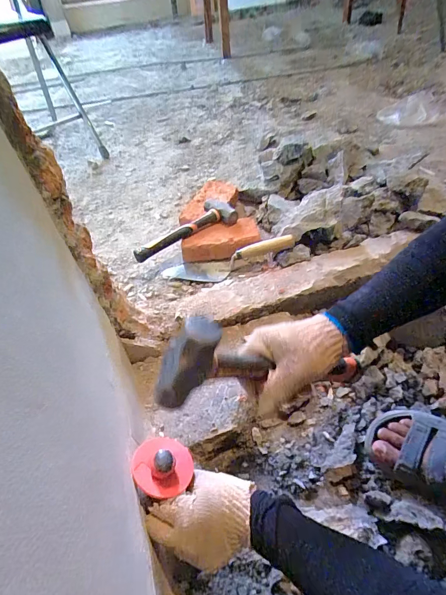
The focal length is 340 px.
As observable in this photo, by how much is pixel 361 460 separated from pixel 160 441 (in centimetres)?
35.7

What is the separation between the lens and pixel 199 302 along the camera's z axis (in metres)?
0.742

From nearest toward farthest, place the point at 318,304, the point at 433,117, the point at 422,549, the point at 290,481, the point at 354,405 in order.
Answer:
the point at 422,549, the point at 290,481, the point at 354,405, the point at 318,304, the point at 433,117

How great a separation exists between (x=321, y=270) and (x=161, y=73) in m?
2.010

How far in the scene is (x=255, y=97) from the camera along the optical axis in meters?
1.655

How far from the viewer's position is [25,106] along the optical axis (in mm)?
1900

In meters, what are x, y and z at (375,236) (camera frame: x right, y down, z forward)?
(0.382, -0.152, 0.838)

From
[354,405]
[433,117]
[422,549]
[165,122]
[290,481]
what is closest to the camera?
[422,549]

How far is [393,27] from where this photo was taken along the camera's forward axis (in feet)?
6.883

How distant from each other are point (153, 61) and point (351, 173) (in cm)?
205.6

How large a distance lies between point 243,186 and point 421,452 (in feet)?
2.685

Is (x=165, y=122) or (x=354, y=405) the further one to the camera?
(x=165, y=122)

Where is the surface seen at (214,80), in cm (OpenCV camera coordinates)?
(-4.8, -117.5, 181.9)

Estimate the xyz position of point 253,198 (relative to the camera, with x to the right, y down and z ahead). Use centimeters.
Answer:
(9.4, -29.9, 101.8)

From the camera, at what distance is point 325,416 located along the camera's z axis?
2.072 ft

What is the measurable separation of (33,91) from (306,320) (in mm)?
2231

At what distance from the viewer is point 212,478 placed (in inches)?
17.19

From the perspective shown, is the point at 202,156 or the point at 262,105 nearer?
the point at 202,156

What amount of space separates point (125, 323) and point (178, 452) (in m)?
0.273

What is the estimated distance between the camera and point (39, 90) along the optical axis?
6.229 ft

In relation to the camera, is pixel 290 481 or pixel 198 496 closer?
pixel 198 496

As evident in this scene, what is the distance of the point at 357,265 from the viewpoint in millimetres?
764

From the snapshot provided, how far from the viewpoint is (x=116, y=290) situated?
634 mm
